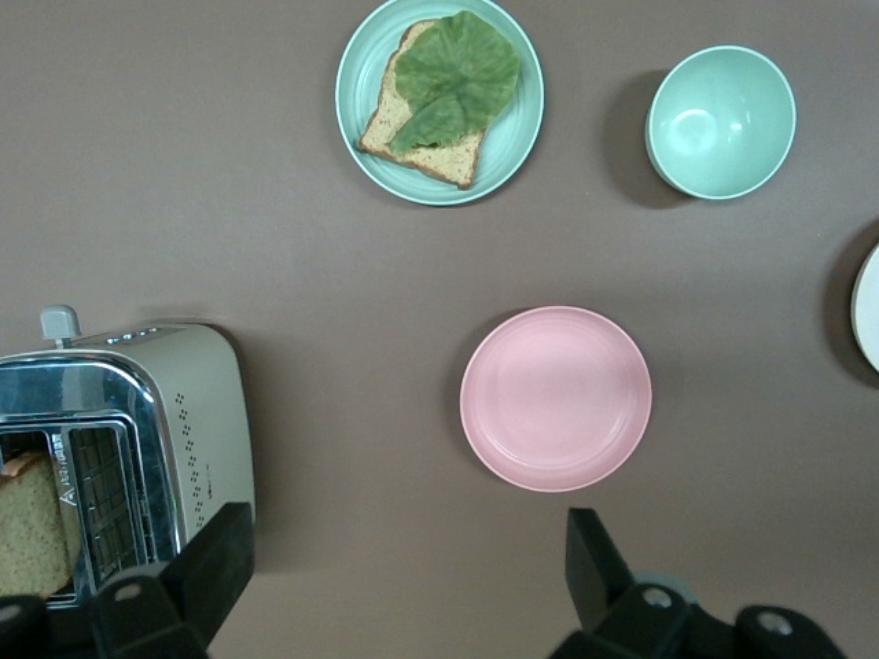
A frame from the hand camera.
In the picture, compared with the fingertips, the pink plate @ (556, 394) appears higher.
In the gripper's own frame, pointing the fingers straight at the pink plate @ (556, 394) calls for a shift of 13 cm right and 4 cm down.
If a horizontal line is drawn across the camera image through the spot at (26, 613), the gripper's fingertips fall above it.
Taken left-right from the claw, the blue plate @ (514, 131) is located 8 cm right.
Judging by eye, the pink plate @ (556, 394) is 57 cm from the camera.
